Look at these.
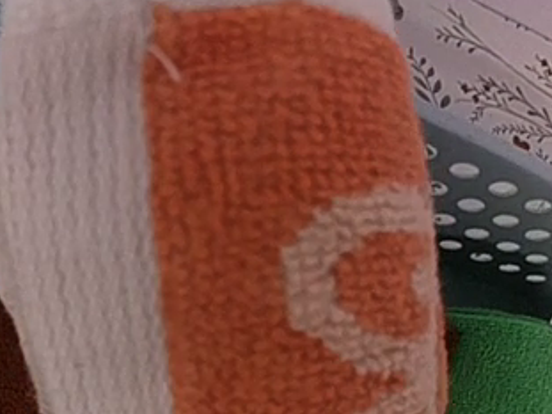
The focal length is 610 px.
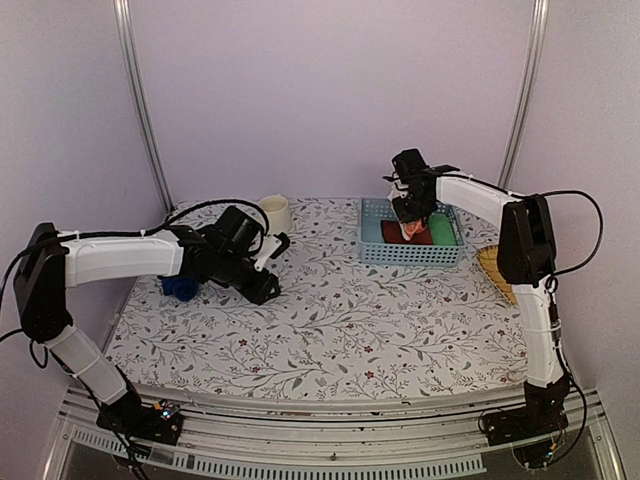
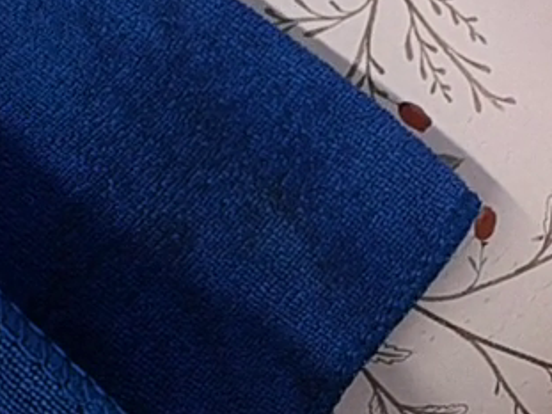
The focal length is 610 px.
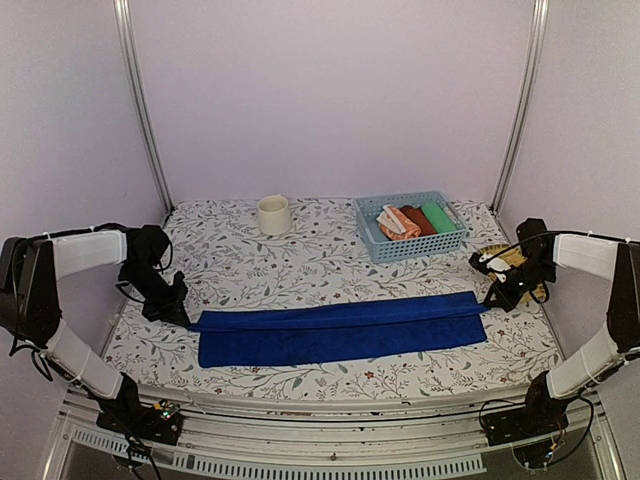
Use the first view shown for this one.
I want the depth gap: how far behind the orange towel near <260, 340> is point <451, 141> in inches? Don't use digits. four inches
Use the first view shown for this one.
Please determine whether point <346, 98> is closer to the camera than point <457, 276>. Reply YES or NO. YES
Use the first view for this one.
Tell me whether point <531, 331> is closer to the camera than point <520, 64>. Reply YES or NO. YES
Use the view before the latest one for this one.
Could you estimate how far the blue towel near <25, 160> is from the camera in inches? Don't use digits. five inches
